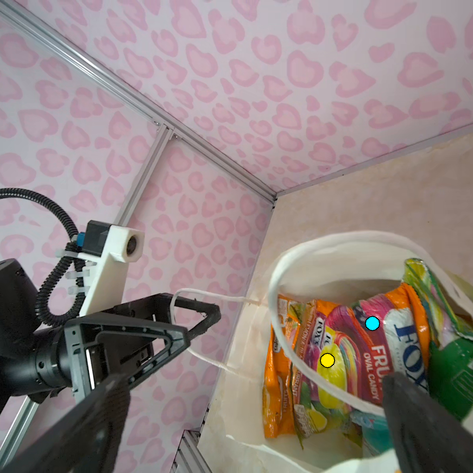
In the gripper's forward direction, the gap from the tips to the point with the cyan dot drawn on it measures 12.3 cm.
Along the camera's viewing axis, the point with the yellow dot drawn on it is 25.2 cm out.
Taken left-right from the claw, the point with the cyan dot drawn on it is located 11.3 cm right.
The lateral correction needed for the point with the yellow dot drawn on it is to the right.
